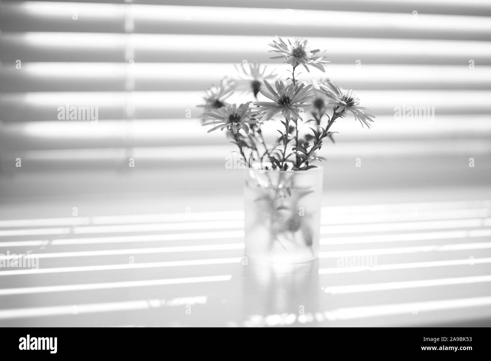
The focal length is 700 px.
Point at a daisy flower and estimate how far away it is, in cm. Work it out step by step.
Pixel: (284, 101)
Edges: (251, 110), (313, 92)
Apparent size = √((313 − 251)² + (110 − 92)²) = 65 px
Physical size ≈ 5.5 cm
Distance from the camera = focal length × physical size / apparent size = 700 × 5.5 / 65 = 59.2 cm
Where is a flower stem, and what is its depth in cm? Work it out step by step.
Pixel: (285, 141)
Edges: (283, 169), (286, 117)
Apparent size = √((286 − 283)² + (169 − 117)²) = 52 px
Physical size ≈ 4.5 cm
Distance from the camera = focal length × physical size / apparent size = 700 × 4.5 / 52 = 60.6 cm
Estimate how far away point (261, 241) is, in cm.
62.3
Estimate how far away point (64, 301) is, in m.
0.558
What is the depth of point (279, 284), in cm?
58.8
